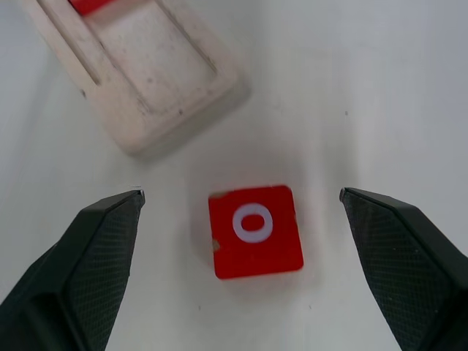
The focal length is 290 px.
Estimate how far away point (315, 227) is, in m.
0.129
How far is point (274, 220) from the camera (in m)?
0.109
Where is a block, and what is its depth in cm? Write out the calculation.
Position in the image: (256, 231)
Edge pixels: (250, 188), (260, 274)
Apparent size = √((260 − 250)² + (274 − 188)²) = 87 px
True size ≈ 3.2 cm
Depth = focal length × true size ÷ apparent size = 290 × 3.2 ÷ 87 = 10.7 cm
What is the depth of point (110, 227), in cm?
7.5
